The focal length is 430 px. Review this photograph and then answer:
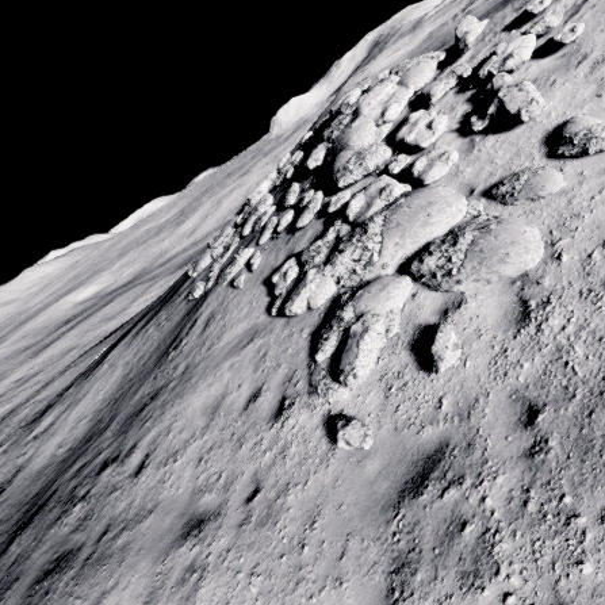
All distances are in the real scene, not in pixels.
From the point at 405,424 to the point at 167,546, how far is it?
4415mm

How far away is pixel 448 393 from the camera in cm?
524

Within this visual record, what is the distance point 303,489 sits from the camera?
19.2 ft

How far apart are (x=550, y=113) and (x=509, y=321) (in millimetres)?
4193

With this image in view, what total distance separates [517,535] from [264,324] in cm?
703

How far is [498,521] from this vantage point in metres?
3.83

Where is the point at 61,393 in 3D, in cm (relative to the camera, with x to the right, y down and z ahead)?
(-1299, 497, 2456)

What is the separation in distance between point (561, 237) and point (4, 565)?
1426 cm

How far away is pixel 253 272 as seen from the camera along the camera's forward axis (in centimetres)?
1236

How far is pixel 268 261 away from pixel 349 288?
14.6 feet

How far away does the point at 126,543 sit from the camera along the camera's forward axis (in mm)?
7801

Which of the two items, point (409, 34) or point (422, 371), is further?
point (409, 34)

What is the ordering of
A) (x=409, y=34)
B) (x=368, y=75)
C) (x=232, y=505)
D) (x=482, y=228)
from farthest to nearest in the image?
(x=409, y=34)
(x=368, y=75)
(x=232, y=505)
(x=482, y=228)

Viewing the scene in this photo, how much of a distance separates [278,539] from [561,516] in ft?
11.3

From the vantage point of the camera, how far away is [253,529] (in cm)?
595

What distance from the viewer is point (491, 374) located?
4.98 m

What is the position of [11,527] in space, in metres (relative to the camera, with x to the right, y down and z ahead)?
(-8.65, 6.75, 13.51)

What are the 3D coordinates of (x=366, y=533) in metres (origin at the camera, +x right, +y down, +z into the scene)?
(0.72, 2.57, 4.69)

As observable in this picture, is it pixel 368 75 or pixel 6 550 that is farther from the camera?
pixel 368 75

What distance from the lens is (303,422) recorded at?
22.1 ft

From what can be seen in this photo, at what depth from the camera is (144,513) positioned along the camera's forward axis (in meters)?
8.20

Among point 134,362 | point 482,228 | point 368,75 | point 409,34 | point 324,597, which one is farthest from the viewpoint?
point 409,34
